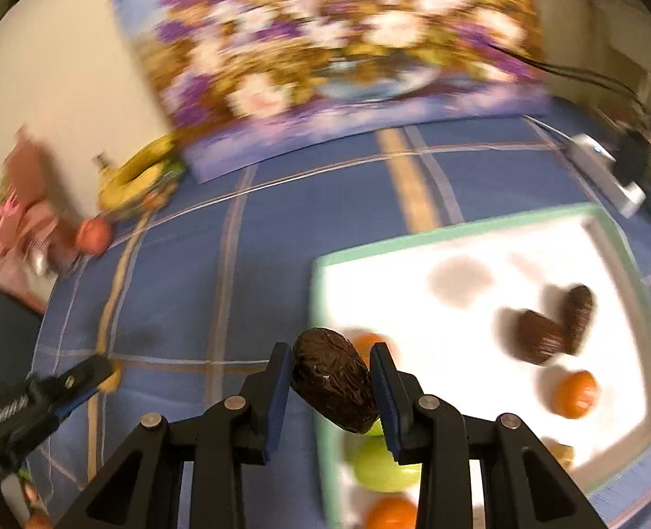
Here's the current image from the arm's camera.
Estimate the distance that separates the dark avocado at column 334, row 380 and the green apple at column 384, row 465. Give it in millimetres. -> It's about 76 millimetres.
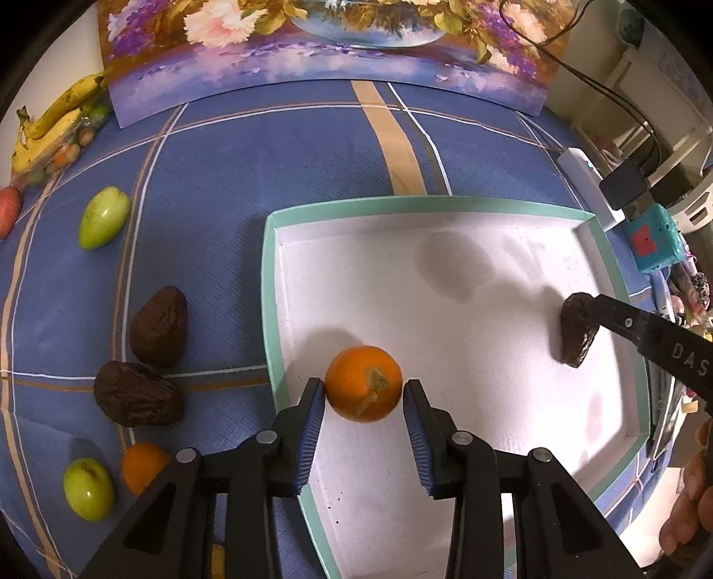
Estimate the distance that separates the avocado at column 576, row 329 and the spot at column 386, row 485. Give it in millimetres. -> It's about 161 millimetres.
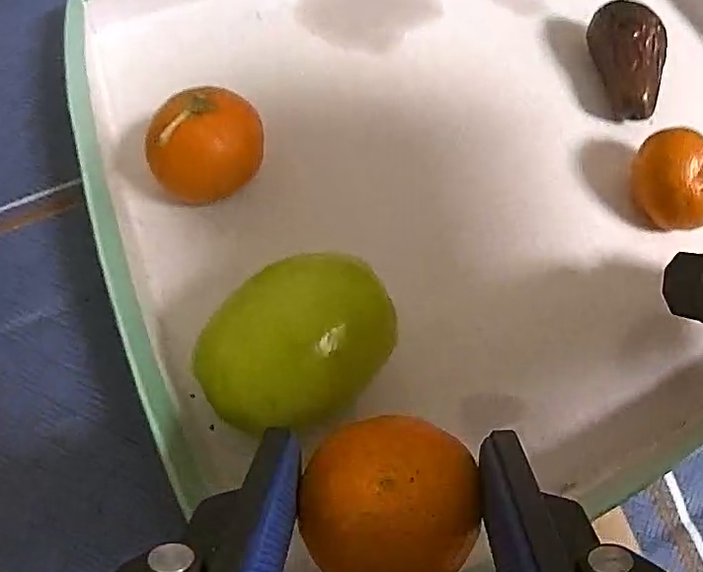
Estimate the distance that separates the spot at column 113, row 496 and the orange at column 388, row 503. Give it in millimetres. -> It's about 85 millimetres.
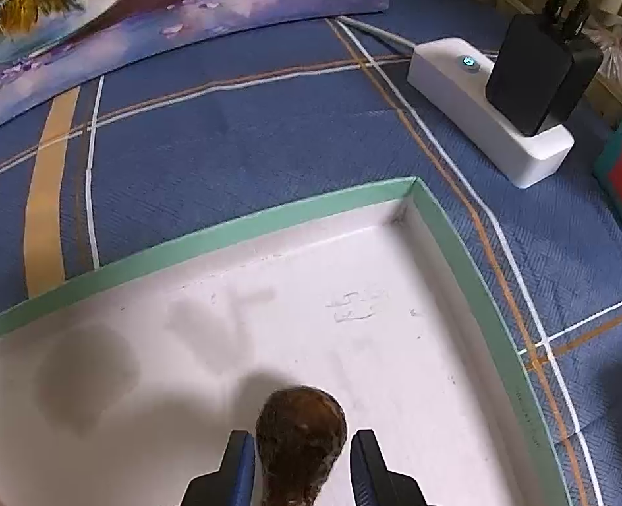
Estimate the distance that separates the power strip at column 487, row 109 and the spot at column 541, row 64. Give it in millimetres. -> It's about 52 millimetres.
